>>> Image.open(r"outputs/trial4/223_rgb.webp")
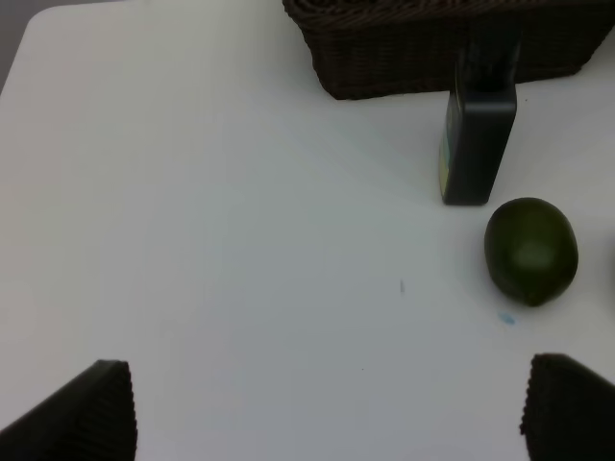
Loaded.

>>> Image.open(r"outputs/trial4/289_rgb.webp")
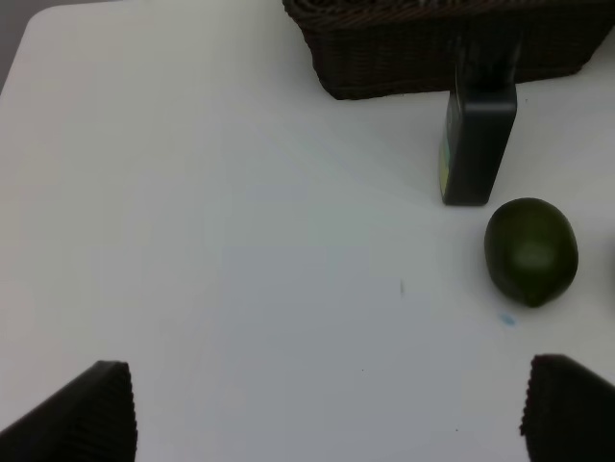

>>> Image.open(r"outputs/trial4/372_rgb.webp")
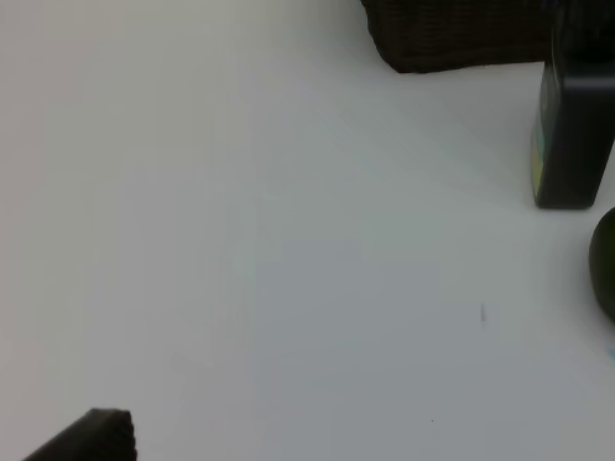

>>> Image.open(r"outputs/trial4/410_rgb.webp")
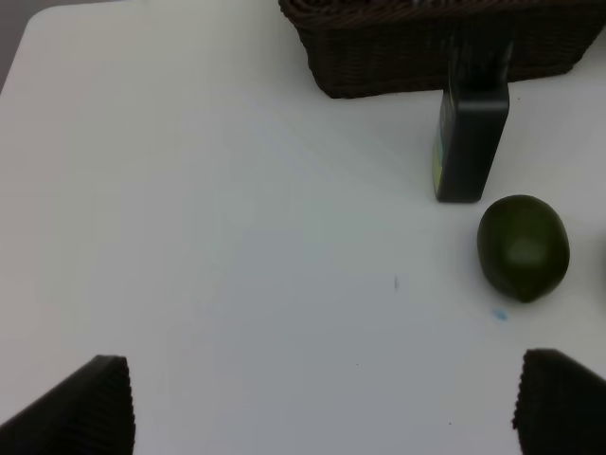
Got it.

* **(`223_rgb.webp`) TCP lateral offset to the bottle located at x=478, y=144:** Right by 10.8 cm
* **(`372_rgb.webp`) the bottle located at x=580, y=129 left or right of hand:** Right
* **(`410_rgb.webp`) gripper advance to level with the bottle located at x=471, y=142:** 27.9 cm
